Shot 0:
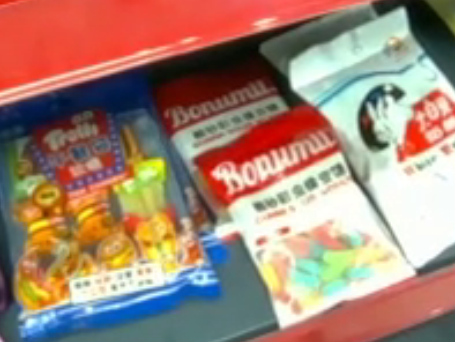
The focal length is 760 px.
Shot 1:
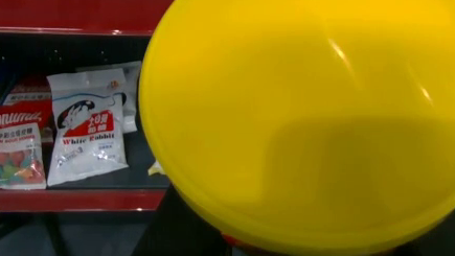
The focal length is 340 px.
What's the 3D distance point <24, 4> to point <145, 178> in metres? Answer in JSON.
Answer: {"answer_m": 0.395}
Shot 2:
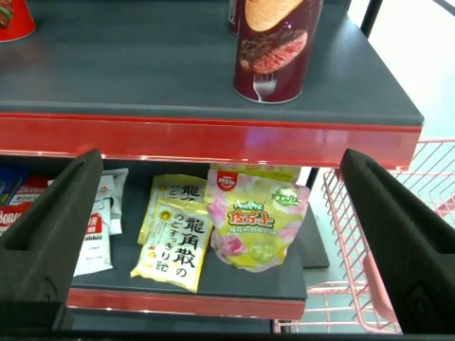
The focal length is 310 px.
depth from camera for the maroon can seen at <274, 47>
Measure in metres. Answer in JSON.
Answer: {"answer_m": 0.250}
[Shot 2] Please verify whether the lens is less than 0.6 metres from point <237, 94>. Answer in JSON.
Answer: {"answer": true}
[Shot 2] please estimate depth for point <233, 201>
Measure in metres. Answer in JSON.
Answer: {"answer_m": 0.533}
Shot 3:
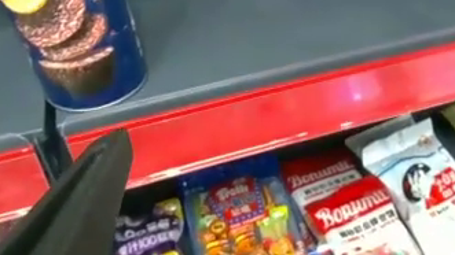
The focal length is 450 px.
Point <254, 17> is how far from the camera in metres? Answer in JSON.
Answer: {"answer_m": 0.343}
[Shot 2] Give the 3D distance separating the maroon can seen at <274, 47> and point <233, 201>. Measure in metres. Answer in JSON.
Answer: {"answer_m": 0.322}
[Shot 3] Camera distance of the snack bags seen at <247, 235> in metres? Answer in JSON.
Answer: {"answer_m": 0.633}
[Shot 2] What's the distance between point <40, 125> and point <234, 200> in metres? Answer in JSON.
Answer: {"answer_m": 0.336}
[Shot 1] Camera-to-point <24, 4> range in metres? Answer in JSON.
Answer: {"answer_m": 0.295}
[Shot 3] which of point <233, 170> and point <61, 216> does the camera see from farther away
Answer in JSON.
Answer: {"answer": "point <233, 170>"}
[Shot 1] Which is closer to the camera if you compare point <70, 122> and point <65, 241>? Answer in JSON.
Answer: {"answer": "point <70, 122>"}
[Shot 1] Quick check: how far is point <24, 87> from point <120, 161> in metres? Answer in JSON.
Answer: {"answer_m": 0.282}
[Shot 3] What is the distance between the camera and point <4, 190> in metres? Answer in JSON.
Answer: {"answer_m": 0.277}
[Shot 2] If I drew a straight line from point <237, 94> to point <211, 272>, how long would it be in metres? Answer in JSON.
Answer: {"answer_m": 0.412}
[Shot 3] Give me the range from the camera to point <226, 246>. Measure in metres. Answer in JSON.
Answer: {"answer_m": 0.625}
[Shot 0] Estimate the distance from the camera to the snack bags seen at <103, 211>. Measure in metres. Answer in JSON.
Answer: {"answer_m": 0.637}
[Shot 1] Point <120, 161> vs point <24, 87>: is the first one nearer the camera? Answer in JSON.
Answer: {"answer": true}
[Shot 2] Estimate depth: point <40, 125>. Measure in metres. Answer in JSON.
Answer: {"answer_m": 0.265}
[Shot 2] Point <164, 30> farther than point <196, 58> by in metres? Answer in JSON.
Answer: {"answer_m": 0.059}
